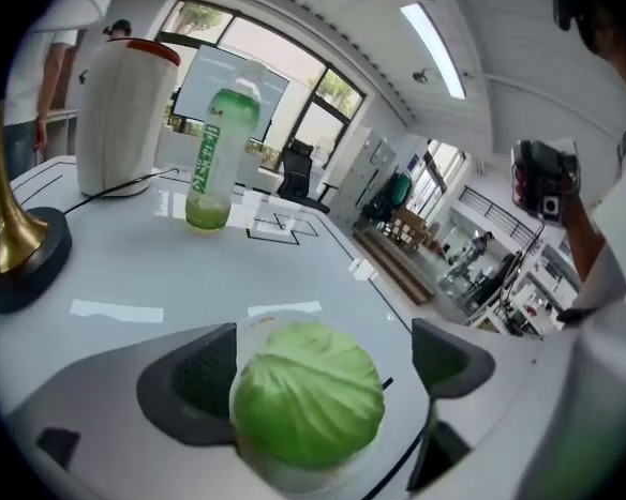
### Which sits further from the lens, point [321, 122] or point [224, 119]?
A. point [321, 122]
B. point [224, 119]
A.

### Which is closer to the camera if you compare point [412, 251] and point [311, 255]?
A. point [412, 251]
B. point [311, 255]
B.

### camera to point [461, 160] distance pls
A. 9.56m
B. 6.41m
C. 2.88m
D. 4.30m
D.

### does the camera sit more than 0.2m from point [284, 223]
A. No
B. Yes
B.

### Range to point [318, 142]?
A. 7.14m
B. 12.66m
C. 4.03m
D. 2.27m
D.

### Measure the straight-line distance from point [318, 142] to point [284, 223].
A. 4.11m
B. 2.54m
B.

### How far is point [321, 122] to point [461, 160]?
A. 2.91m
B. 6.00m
B.

